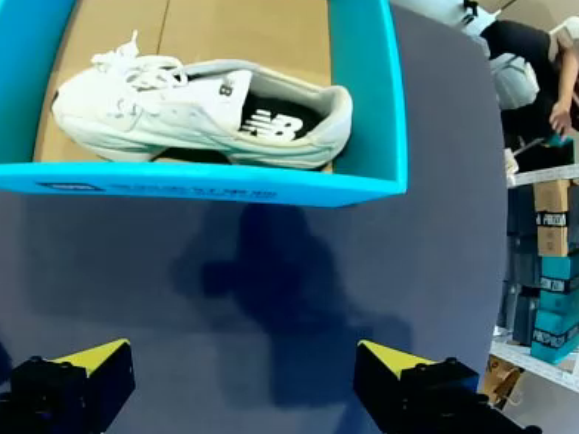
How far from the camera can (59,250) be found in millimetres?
279

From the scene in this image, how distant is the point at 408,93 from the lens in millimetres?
383

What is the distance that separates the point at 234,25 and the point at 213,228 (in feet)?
0.817

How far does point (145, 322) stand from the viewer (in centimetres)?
29.8

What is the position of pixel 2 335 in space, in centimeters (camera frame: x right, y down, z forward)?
(-36.4, 15.2, 24.9)

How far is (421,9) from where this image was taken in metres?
1.357

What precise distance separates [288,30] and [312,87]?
158mm

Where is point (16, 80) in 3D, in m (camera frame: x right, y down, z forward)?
(-0.279, -0.154, 0.210)

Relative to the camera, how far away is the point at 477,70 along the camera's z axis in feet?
1.390

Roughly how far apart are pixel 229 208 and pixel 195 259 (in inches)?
2.53

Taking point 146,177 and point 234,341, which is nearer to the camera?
point 146,177

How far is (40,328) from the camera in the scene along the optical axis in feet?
0.873

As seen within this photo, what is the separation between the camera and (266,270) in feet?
1.081

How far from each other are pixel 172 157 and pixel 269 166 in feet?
0.352

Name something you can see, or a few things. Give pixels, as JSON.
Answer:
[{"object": "shoebox", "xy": [180, 182]}]

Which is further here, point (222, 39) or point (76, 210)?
point (222, 39)

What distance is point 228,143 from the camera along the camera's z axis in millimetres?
232
